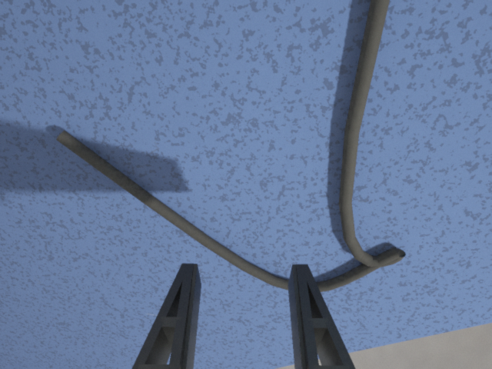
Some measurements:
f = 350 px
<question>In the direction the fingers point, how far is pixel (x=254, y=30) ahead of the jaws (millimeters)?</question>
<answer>About 62 mm.</answer>
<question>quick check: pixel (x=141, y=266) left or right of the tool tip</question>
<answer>Left.</answer>
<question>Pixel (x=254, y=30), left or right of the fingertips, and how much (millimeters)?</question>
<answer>Right 3 mm.</answer>
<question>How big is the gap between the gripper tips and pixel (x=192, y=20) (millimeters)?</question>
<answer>About 97 mm.</answer>
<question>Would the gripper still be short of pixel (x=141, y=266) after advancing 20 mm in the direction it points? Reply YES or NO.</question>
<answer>YES.</answer>
